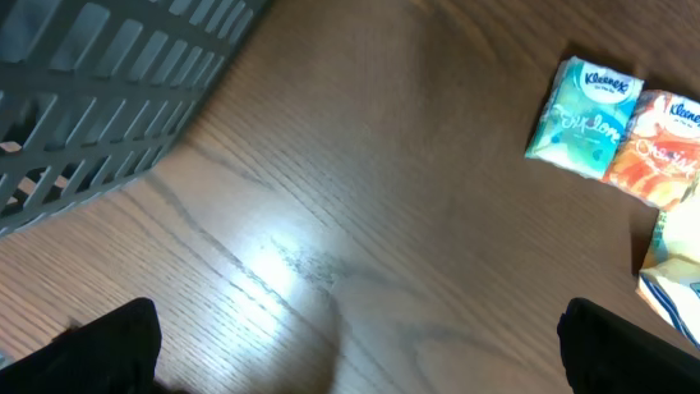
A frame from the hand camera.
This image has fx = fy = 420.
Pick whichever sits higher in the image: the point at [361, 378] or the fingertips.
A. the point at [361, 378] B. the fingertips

B

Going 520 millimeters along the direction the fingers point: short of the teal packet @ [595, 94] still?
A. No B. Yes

A

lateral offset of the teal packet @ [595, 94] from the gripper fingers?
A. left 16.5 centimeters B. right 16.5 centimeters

B

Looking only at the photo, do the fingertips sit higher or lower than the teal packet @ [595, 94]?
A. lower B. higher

A

